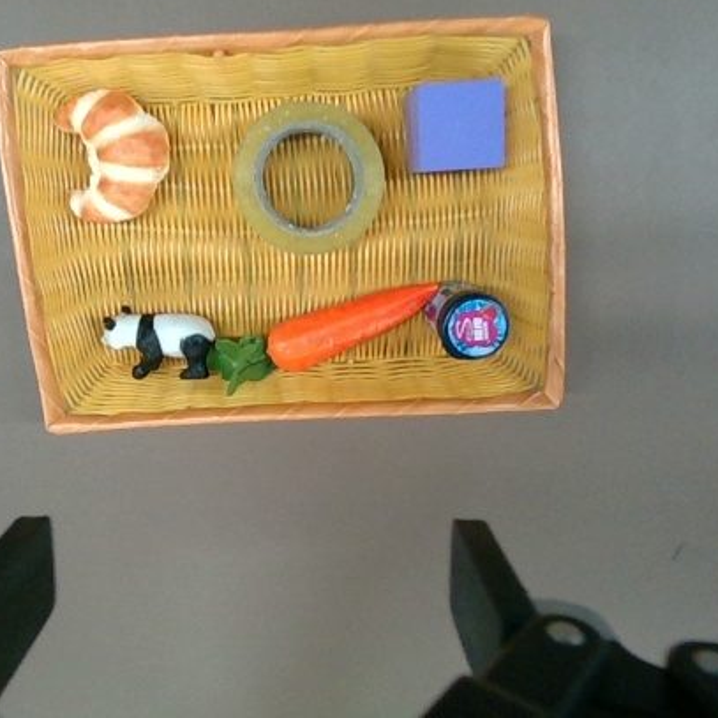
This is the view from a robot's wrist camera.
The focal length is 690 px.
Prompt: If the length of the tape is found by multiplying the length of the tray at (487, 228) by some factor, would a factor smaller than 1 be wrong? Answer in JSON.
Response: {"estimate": "no"}

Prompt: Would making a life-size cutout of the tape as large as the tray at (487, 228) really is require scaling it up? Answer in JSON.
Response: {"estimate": "yes"}

